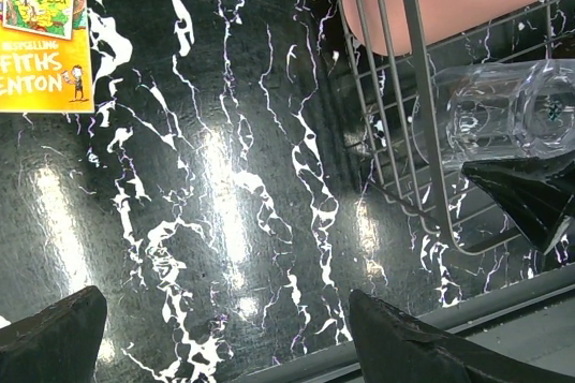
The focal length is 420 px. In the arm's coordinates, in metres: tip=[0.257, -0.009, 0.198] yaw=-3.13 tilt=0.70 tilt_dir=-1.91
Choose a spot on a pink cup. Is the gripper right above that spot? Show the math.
Pink cup: pixel (455, 6)
Spot straight below the gripper: (164, 215)
Offset right in the image ≈ 0.155 m
Offset up in the image ≈ 0.133 m
Image right, in the arm's axes = (cos(yaw), sin(yaw)) = (cos(-3.13), sin(-3.13)) = (-1.000, -0.012)
Image up, in the arm's axes = (-sin(yaw), cos(yaw)) = (0.012, -1.000)
Move = offset right × image right + offset up × image up = 0.155 × (-1.000, -0.012) + 0.133 × (0.012, -1.000) = (-0.153, -0.135) m
Goal = tip + move = (0.257, -0.009) + (-0.153, -0.135) = (0.104, -0.144) m
Distance to move = √((-0.153)² + (-0.135)²) = 0.204 m
Lined up (within 0.02 m)? 0.204 ≥ 0.02, so no
